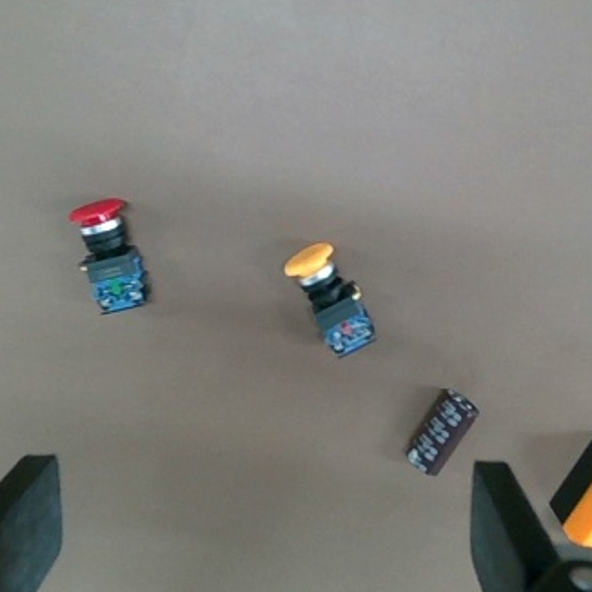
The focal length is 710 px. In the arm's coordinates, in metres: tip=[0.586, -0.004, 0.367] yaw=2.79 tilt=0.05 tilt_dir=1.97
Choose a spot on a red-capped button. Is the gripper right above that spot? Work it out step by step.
Red-capped button: at (89, 215)
Where the gripper would land: (283, 228)
Error right in the image ≈ -0.133 m
Error up in the image ≈ 0.017 m
Image right, in the arm's axes = (cos(yaw), sin(yaw)) = (cos(2.79), sin(2.79)) = (-0.939, 0.344)
Image up, in the arm's axes = (-sin(yaw), cos(yaw)) = (-0.344, -0.939)
Move = error right × image right + error up × image up = -0.133 × (-0.939, 0.344) + 0.017 × (-0.344, -0.939) = (0.119, -0.062) m
New position = tip + move = (0.586, -0.004) + (0.119, -0.062) = (0.705, -0.066) m
Length of the move = √(0.119² + (-0.062)²) = 0.134 m
Lined up (within 0.02 m)? 0.134 ≥ 0.02, so no
